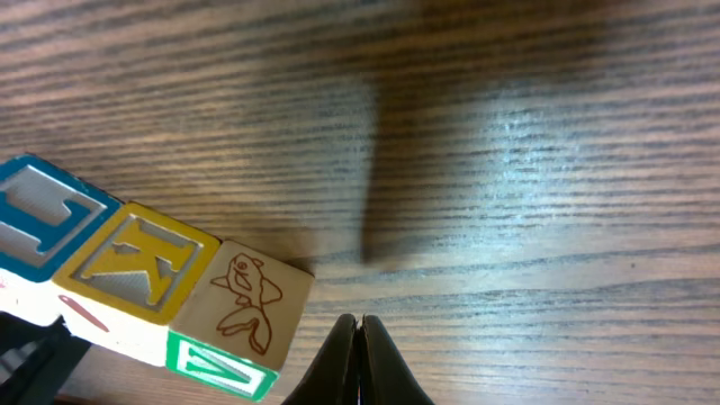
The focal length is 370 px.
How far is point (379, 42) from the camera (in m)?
0.062
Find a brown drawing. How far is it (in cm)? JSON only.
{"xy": [259, 293], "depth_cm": 10.2}
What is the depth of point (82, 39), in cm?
7.4
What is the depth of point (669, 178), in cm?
6.7
